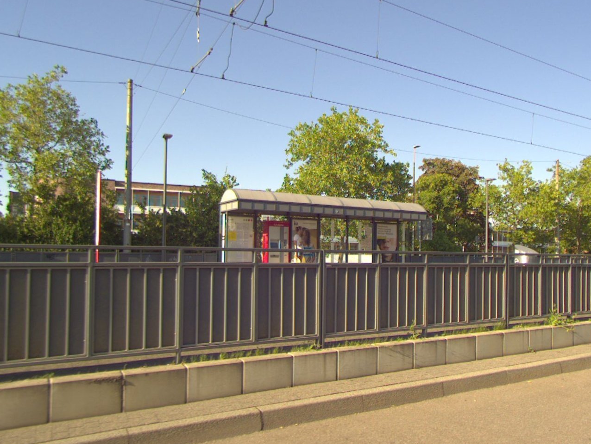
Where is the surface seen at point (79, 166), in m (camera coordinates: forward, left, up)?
(25.48, 11.86, 2.91)

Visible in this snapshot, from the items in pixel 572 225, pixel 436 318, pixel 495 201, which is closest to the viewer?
pixel 436 318

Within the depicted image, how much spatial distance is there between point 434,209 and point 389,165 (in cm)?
1404

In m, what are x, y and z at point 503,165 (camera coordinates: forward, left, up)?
(46.99, -21.47, 5.54)

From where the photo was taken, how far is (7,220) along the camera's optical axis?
25.9 metres

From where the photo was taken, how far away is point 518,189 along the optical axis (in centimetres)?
4518

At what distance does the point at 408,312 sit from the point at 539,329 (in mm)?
2283

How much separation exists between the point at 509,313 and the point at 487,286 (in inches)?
21.4

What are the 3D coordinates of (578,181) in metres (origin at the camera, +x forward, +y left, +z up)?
(51.23, -32.01, 4.44)

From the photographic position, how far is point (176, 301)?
391 centimetres

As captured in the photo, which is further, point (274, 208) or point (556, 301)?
point (274, 208)

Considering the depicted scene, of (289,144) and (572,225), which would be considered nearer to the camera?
(289,144)

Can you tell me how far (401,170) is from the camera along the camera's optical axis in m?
35.7

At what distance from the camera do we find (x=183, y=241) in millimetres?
31335

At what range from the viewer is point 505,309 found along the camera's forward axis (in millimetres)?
5878

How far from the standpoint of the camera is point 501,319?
19.2 feet

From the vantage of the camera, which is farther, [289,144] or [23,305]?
[289,144]

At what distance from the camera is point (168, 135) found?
15.3 meters

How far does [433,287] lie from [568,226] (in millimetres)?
57163

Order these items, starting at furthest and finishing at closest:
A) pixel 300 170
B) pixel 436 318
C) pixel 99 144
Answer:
pixel 300 170
pixel 99 144
pixel 436 318

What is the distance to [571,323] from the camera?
21.5 feet

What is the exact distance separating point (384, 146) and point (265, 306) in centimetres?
3311

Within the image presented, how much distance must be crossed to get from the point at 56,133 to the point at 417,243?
28816 mm
